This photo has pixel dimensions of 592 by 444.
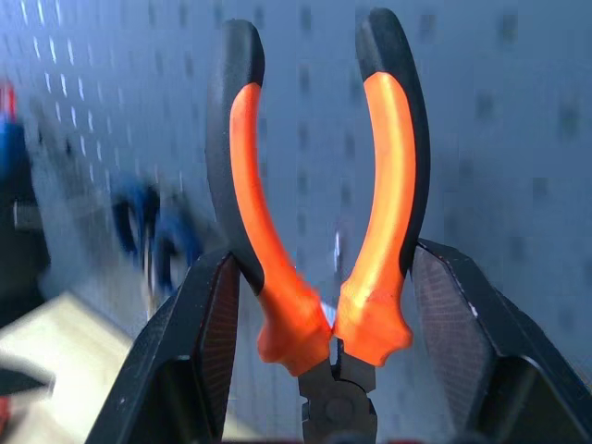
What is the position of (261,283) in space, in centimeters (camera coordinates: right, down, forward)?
(-0.7, 1.5, 8.7)

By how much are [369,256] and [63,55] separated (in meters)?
0.264

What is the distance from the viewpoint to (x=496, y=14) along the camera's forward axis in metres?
0.110

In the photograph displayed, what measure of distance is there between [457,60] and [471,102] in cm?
1.5

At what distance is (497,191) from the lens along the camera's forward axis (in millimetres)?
130

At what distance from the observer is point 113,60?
0.218 m

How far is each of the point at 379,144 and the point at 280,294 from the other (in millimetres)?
43

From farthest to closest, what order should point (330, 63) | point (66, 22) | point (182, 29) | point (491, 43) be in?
point (66, 22), point (182, 29), point (330, 63), point (491, 43)

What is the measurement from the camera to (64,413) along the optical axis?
0.372 m

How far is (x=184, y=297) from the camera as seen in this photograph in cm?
7.3

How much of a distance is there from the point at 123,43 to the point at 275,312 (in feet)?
0.639

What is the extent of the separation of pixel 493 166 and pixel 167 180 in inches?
7.31

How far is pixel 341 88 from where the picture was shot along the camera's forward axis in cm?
14.5

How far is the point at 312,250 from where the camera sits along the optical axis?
0.188m

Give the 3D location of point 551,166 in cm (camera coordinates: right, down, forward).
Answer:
(8.6, -1.8, 11.9)

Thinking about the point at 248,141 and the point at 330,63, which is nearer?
the point at 248,141

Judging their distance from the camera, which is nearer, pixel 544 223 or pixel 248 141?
pixel 248 141

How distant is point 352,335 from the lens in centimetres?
8.7

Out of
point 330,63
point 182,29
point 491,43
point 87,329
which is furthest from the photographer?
point 87,329

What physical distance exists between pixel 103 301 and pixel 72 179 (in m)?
0.167

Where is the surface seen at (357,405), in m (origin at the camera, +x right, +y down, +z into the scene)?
(0.017, 0.046, 0.091)

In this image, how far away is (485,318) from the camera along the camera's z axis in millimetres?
65

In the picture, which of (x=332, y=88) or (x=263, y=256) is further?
(x=332, y=88)
